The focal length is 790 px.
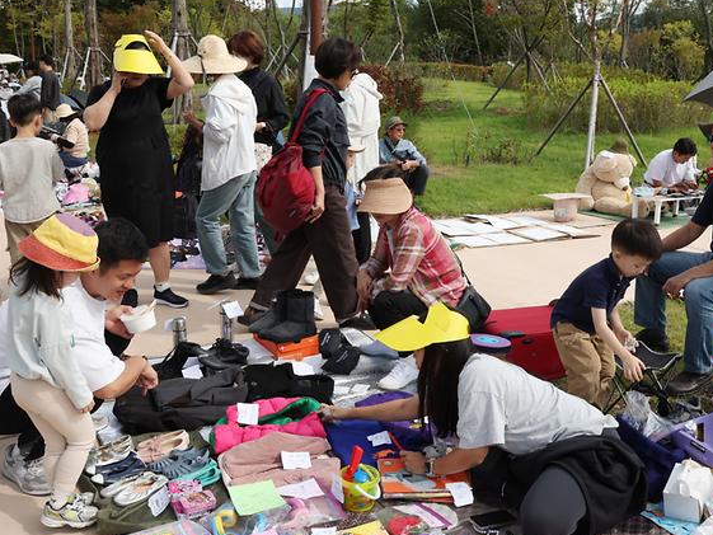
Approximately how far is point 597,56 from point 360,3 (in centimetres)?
878

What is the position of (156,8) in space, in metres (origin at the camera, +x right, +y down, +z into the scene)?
(-7.07, -9.22, 28.39)

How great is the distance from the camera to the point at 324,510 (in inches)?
116

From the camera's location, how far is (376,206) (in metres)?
4.05

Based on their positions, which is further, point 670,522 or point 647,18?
point 647,18

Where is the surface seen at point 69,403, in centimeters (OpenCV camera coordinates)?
(-101, 48, 288)

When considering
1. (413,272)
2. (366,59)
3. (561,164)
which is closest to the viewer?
(413,272)

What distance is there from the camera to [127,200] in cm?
475

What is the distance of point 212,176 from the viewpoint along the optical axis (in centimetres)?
521

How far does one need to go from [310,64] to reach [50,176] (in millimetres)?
2514

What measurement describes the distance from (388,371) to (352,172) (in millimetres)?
2437

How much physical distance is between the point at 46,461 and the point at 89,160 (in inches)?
315

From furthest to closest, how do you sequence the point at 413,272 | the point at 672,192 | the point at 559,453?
the point at 672,192 > the point at 413,272 > the point at 559,453

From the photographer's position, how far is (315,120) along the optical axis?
4462mm

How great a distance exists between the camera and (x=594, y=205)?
887 cm

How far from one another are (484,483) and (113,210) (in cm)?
288

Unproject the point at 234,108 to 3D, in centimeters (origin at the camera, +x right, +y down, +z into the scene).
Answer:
(-79, -103, 517)

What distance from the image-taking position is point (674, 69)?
901 inches

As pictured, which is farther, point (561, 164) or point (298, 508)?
point (561, 164)

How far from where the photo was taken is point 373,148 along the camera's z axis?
6.55 m

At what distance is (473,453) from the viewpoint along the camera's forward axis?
9.49 feet

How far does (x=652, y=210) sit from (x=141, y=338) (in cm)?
591
